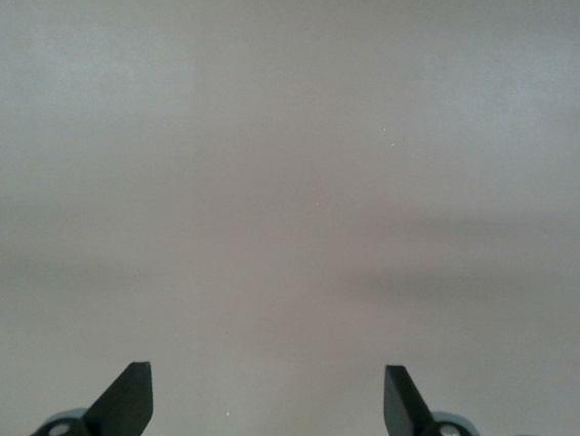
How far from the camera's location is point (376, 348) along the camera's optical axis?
1.941 ft

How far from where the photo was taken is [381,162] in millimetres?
529

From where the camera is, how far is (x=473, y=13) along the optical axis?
1.602 feet

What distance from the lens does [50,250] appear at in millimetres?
556

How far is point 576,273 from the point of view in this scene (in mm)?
566

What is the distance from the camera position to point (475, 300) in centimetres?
57.4

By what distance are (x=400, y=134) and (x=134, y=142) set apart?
34.7 cm

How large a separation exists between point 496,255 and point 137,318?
52.8 centimetres

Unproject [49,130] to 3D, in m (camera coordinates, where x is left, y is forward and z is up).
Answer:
(0.311, 0.519, 0.113)

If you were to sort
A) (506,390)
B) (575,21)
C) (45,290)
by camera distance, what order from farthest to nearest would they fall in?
(506,390)
(45,290)
(575,21)

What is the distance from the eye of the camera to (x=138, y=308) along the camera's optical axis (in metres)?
0.576

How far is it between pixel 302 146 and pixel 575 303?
46.9 centimetres

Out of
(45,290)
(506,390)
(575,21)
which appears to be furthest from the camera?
(506,390)

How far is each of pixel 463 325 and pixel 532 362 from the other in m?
0.133

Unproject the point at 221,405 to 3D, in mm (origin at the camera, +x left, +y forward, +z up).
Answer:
(107, 614, -295)

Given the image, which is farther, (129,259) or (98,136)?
(129,259)

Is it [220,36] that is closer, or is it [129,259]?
[220,36]

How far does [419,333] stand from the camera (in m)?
0.586

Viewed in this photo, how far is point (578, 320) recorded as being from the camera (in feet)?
1.912

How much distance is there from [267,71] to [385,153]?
185 millimetres

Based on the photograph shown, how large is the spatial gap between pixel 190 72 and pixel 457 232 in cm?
41.6

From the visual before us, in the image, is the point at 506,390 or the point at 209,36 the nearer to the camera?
the point at 209,36

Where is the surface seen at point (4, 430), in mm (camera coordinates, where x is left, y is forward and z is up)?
(453, 624, -337)
